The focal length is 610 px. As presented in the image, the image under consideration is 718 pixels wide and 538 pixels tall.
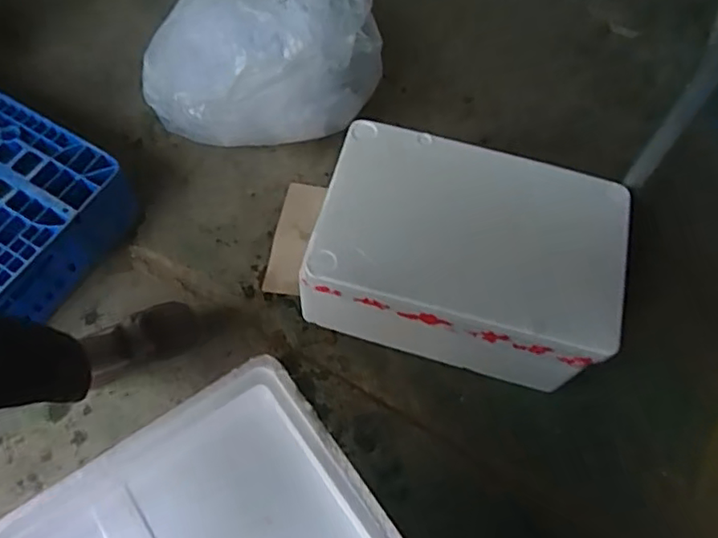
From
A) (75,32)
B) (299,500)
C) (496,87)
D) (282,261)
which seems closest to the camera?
(299,500)

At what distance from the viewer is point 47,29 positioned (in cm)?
141.0

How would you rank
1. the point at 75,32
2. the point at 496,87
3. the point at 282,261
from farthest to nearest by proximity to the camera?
1. the point at 75,32
2. the point at 496,87
3. the point at 282,261

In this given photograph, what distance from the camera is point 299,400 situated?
2.188 ft

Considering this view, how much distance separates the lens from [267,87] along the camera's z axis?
3.140 ft

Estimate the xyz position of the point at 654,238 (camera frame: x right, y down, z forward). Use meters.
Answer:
(0.516, -0.054, 1.065)

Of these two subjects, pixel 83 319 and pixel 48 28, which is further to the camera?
pixel 48 28

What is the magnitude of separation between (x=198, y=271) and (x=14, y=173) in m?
0.35

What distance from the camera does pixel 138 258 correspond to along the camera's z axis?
45.19 inches

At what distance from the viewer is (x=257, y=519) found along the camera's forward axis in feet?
2.08

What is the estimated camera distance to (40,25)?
141.5cm

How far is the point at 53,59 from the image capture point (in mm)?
1378

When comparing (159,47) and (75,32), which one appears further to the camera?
(75,32)

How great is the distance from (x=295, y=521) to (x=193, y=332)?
0.42 meters

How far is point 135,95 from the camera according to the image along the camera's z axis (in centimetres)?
131.5

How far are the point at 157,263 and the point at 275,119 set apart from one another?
0.35 meters

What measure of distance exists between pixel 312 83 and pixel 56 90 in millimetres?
687

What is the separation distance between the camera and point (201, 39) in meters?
1.05

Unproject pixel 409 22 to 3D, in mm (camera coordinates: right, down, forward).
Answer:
(115, -558, 1379)

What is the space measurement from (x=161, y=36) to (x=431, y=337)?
72.7 cm

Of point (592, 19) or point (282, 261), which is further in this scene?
point (592, 19)

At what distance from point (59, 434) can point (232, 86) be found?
62.9 cm

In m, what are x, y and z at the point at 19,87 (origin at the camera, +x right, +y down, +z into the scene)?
(-0.749, -0.400, 1.348)
